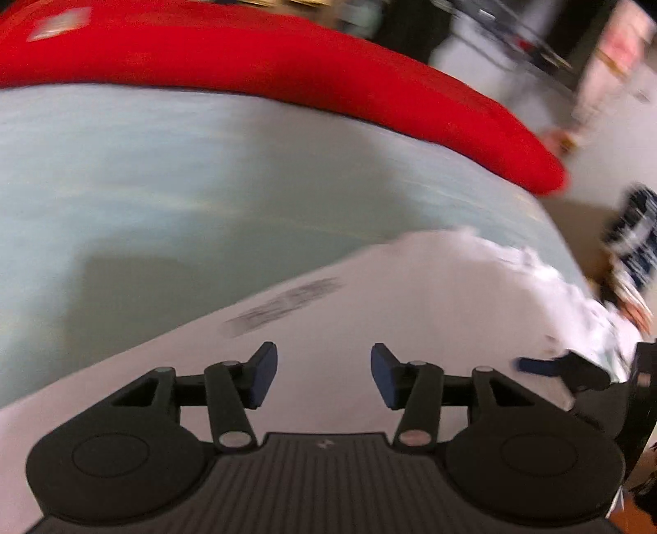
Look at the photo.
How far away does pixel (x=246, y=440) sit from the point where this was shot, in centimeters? Approximately 6.2 cm.
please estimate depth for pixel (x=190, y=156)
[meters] Approximately 0.295 m.
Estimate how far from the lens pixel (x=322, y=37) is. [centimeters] Approximately 51.4 cm.
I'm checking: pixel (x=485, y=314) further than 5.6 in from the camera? Yep.
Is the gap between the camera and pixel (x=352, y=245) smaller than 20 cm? Nope.
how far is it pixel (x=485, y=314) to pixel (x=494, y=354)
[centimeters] Approximately 5.0 cm.
